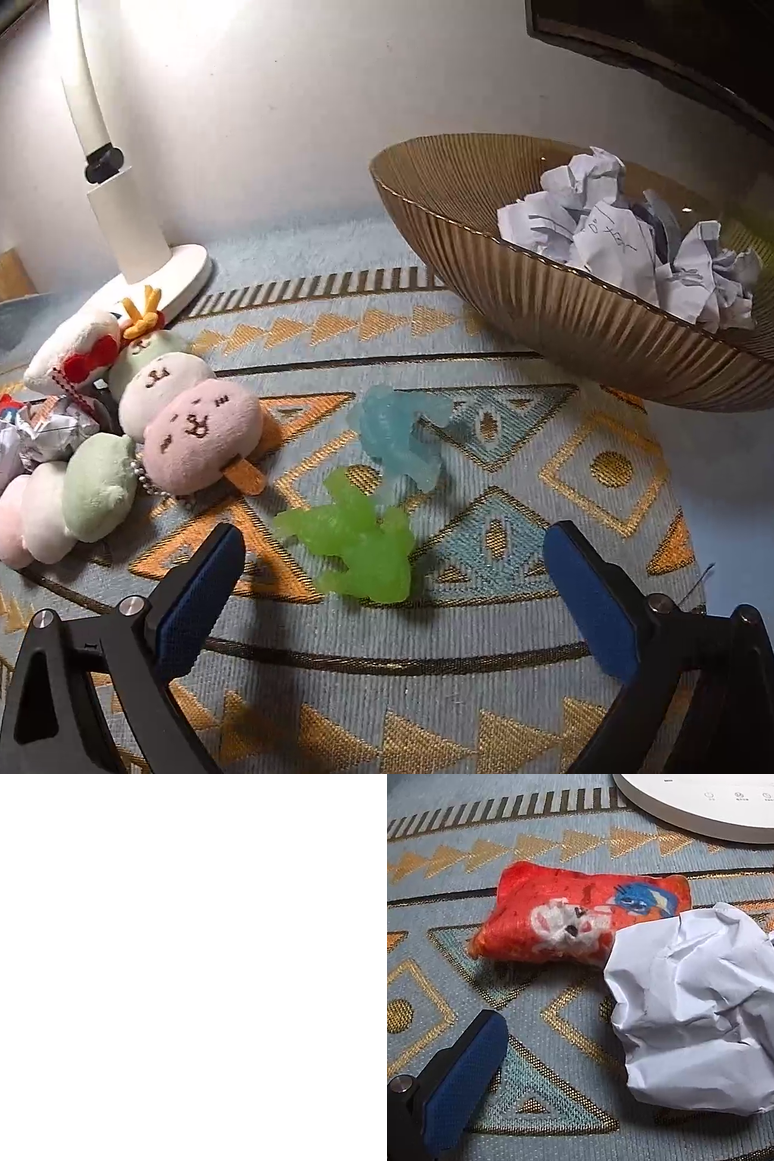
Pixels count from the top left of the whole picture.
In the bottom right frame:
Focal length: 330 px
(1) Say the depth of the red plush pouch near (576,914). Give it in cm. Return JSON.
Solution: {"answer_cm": 11.0}
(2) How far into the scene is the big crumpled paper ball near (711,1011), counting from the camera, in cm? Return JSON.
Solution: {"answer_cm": 7.3}
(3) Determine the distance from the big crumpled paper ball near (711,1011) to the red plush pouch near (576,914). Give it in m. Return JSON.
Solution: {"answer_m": 0.057}
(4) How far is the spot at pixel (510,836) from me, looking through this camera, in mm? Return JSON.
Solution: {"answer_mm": 177}
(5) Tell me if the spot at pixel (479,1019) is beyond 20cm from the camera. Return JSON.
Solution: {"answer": false}
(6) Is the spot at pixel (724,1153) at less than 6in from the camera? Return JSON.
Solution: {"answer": true}
